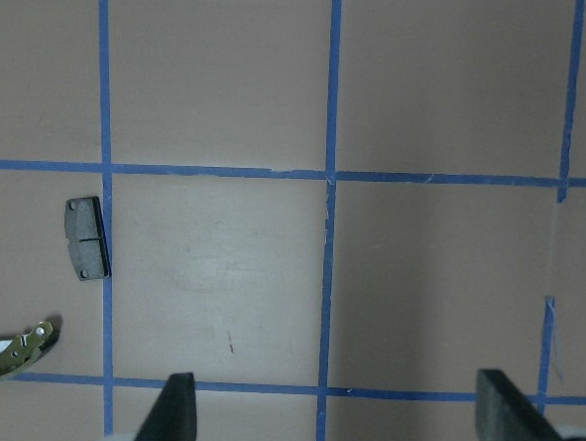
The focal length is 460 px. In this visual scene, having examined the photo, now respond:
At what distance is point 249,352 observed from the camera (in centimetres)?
51.0

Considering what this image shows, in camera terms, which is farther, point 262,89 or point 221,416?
point 221,416

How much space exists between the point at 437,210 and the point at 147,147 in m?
0.314

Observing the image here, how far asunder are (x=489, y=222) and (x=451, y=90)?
0.144m

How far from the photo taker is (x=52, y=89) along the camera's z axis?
19.01 inches

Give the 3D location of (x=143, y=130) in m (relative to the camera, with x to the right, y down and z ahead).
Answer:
(-0.158, -0.095, 0.484)

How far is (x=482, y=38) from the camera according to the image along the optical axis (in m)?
0.460

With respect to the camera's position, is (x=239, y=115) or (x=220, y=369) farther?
(x=220, y=369)

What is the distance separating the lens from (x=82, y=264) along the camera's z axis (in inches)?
19.47

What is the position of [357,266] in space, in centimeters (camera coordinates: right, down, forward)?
(6.9, 5.0, 49.4)

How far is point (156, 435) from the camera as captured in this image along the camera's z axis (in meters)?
0.112

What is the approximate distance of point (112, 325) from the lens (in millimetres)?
513

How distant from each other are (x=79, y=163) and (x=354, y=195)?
29.5 cm

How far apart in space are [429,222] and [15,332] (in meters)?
0.473

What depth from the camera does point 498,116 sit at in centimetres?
46.9

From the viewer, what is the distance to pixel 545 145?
1.545 feet

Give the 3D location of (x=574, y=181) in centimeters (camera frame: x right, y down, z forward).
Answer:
(29.4, -4.1, 47.4)

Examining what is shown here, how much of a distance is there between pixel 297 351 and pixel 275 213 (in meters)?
0.155

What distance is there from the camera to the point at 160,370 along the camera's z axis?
51.7cm

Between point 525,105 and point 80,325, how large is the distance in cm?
53.1

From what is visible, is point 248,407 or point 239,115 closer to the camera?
point 239,115
